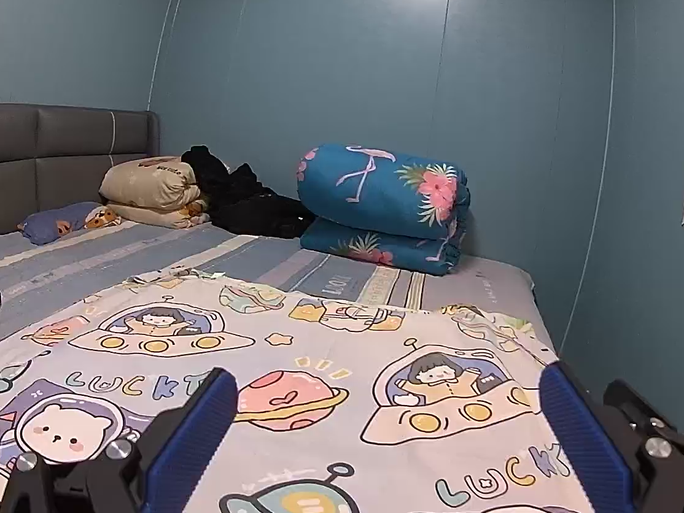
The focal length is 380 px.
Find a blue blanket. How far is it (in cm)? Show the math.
Location: (351, 185)
Endpoints: (375, 230), (389, 152)
Size in the image = √((389 − 375)² + (230 − 152)²) = 79 px
Actual size ≈ 30.2 cm
Depth = focal length × actual size ÷ size in the image = 380 × 30.2 ÷ 79 = 145.3 cm
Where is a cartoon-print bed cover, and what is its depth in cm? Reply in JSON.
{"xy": [382, 426], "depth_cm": 50.1}
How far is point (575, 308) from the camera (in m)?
1.743
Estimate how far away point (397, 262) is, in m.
1.413
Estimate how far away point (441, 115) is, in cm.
169.4
